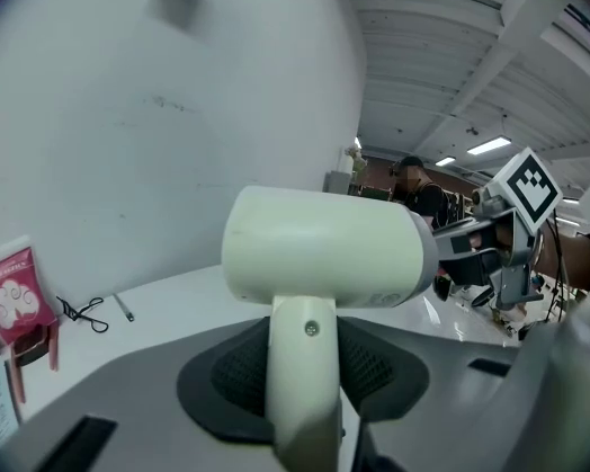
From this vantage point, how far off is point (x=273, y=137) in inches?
Roughly 19.4 in.

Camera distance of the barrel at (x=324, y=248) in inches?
Roughly 3.1 in.

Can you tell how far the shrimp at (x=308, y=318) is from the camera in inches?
Not in the image.

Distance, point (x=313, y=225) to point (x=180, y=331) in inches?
Roughly 9.5 in.

